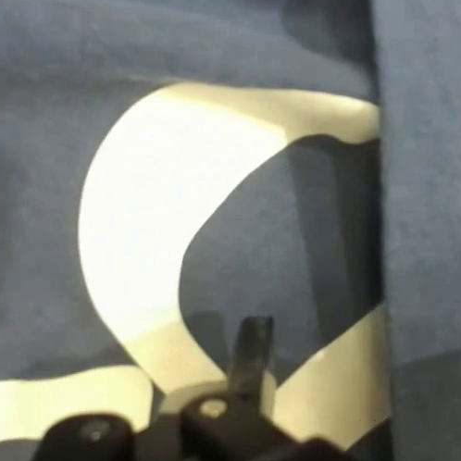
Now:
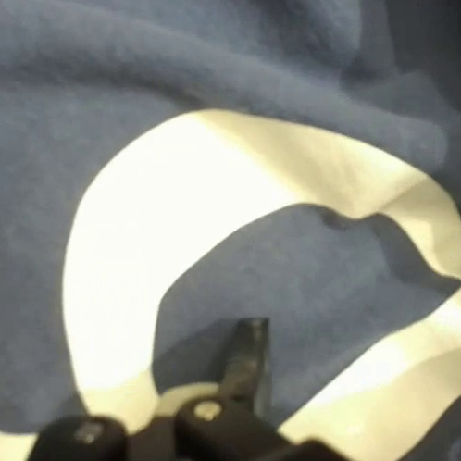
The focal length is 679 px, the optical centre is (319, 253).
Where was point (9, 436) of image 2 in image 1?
[31, 389]
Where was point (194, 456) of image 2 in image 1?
on the gripper
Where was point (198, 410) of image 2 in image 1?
on the gripper
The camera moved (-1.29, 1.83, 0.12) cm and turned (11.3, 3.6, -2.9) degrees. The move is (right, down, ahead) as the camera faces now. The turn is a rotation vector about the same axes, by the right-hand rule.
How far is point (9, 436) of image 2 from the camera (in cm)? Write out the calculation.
Same point in image 1: (31, 389)
Lens distortion: small
With the camera's turn undone = (31, 389) rotated by (-11.3, -3.6, 2.9) degrees = (-51, 525)
Parallax in y = 525 - 436 = 89 px
Pixels from centre = 525 - 253 = 272 px
Depth = (focal length * move down - pixels from centre * move ahead) / parallax = (679 * 1.83 - 272 * 0.12) / 89 = (1242.57 - 32.64) / 89 = 1209.93 / 89 = 13.6 cm
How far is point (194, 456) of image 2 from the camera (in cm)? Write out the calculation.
Same point in image 1: it moves with the camera, so can't triangulate
Depth by eye: about 11.0 cm
